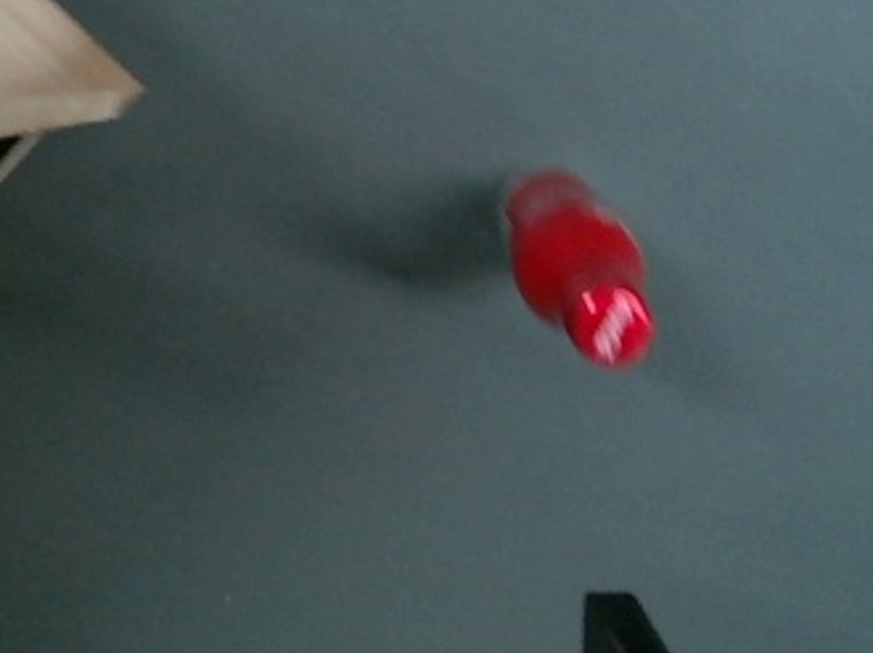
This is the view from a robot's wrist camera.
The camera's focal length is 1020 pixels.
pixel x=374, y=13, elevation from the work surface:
0.0 cm
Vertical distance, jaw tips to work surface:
38.8 cm
